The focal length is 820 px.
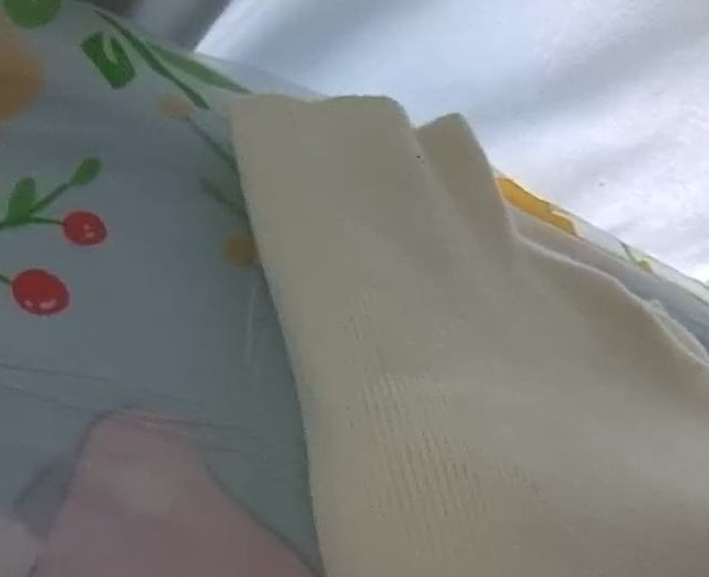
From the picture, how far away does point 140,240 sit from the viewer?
0.702ft

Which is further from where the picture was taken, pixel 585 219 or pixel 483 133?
pixel 585 219

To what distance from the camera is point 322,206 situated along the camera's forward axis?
0.208 metres

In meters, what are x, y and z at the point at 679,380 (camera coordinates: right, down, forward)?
(0.100, 0.026, 0.239)

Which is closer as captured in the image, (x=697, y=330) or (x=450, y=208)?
(x=450, y=208)

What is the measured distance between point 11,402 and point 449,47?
24.3 cm

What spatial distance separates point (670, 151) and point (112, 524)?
33.8 centimetres

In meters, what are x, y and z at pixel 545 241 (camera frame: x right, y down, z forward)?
(0.085, -0.022, 0.362)

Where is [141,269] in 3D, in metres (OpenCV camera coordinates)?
(-0.055, -0.006, 0.208)

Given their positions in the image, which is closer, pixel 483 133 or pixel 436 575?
pixel 436 575

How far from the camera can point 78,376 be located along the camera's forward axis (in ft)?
0.590

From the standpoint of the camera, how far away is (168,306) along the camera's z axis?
20.6 centimetres

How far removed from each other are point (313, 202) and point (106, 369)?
0.066 metres

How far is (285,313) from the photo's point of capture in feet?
0.632

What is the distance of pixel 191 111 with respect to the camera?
24.5cm

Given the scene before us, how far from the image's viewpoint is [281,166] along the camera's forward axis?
219mm

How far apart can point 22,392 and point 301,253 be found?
0.073 meters

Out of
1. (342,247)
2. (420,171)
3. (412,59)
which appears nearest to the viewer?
(342,247)

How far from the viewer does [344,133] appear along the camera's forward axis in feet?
0.742

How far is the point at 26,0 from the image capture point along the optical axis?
248 mm

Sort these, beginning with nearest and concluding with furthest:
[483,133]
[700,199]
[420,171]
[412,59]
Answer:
1. [420,171]
2. [412,59]
3. [483,133]
4. [700,199]

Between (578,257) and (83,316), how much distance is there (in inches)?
9.90

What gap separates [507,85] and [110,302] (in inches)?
8.99
